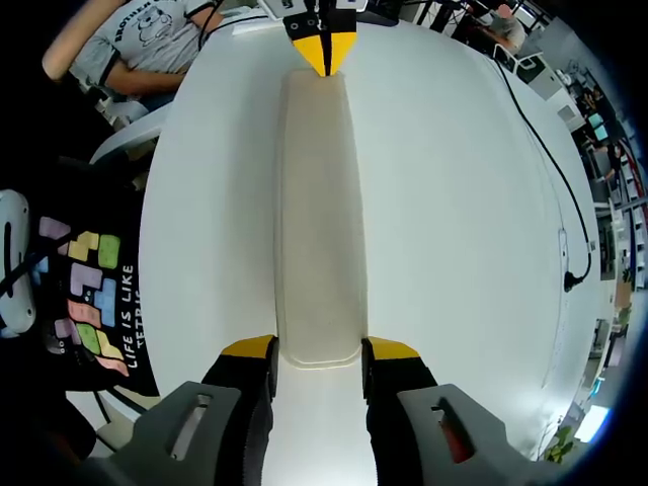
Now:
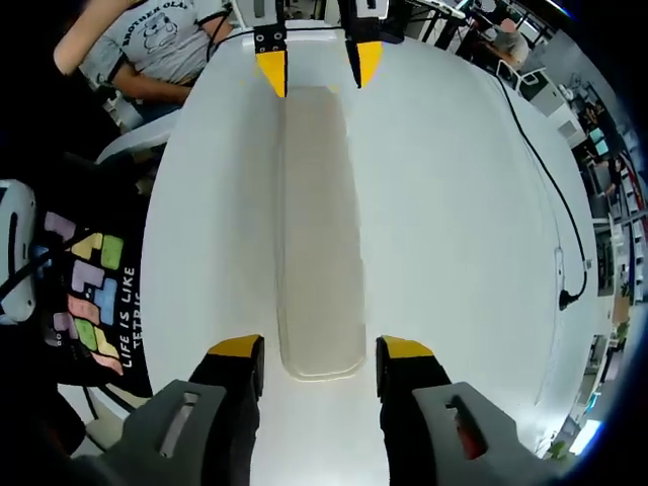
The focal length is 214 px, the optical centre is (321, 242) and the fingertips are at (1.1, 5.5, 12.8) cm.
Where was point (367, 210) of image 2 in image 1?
[368, 196]
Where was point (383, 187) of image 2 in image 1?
[385, 172]
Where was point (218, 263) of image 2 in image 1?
[217, 258]
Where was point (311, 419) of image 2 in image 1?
[314, 410]
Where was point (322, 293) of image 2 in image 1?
[324, 285]
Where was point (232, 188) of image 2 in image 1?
[229, 178]
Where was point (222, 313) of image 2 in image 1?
[224, 310]
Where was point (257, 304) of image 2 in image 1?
[258, 299]
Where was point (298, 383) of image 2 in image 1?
[297, 370]
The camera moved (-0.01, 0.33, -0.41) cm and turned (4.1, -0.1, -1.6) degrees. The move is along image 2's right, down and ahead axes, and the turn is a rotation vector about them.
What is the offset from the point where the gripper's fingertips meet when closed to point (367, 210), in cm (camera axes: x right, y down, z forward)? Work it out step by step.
Match in image 1: (368, 196)
Lens distortion: small
Without the rotation = (368, 196) rotated by (-4.1, 0.1, 1.6) degrees = (369, 213)
Disparity in y = 213 - 210 = 3 px, too small to triangulate
Depth by eye ~ 17.4 cm
Right of the camera = (x - centre x) * depth / focal length = (367 - 321) * 17.4 / 214 = 3.7 cm
Down from the camera = (y - centre y) * depth / focal length = (210 - 242) * 17.4 / 214 = -2.6 cm
Offset = (right, down, depth) - fingertips = (3.7, -2.6, 17.4) - (1.1, 5.5, 12.8) = (2.6, -8.1, 4.6) cm
Between the fingers? no
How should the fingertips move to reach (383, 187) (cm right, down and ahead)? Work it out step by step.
Match in image 1: (385, 172)
Lens distortion: small
Without the rotation = (385, 172) rotated by (-4.1, 0.1, 1.6) degrees = (386, 190)
Disparity in x = 386 - 383 = 3 px, too small to triangulate
Depth by eye ~ 17.9 cm
Right of the camera ~ 5.5 cm
Down from the camera ~ -4.8 cm
Offset = (right, down, depth) - fingertips = (5.5, -4.8, 17.9) - (1.1, 5.5, 12.8) = (4.4, -10.3, 5.1) cm
Between the fingers? no
